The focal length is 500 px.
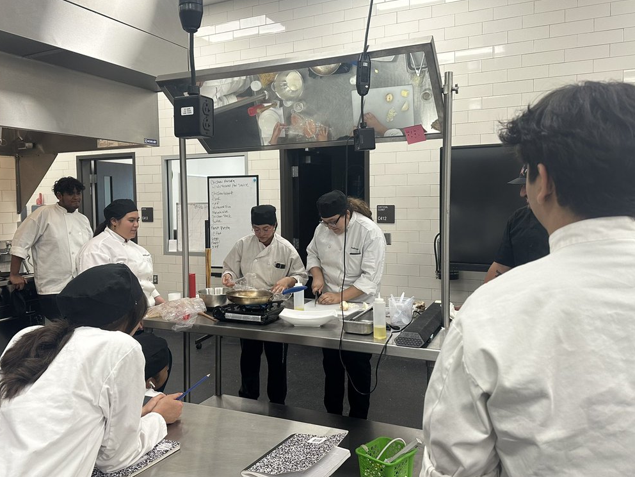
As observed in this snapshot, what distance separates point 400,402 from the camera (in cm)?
390

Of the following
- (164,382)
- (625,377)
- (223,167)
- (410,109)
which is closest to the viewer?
(625,377)

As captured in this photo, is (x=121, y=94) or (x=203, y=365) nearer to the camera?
(x=121, y=94)

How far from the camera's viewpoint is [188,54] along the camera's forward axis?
118 inches

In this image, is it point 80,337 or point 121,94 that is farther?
point 121,94

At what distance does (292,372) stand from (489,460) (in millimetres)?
3752

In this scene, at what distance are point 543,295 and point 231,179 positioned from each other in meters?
4.75

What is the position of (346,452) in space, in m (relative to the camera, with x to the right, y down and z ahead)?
(0.09, 0.69, 1.64)

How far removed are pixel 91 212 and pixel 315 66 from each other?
5.03 meters

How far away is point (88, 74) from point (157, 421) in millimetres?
1730

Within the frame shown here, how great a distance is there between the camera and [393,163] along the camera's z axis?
4.64m

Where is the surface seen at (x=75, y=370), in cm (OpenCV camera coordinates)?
(-61, 33, 124)

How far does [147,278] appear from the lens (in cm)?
355

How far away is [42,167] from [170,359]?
2.58 m

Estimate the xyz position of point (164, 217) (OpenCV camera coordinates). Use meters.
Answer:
(-1.80, -0.25, 5.76)

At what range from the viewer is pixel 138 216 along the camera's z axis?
139 inches

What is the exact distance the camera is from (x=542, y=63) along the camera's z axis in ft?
13.4

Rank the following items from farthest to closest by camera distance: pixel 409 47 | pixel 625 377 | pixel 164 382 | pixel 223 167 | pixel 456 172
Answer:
pixel 223 167 > pixel 456 172 > pixel 164 382 > pixel 409 47 > pixel 625 377

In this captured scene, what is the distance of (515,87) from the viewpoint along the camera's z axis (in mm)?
4191

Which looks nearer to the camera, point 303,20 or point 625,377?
point 625,377

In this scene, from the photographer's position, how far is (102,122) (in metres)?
2.54

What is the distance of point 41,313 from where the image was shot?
13.6 ft

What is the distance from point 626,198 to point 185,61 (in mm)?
2413
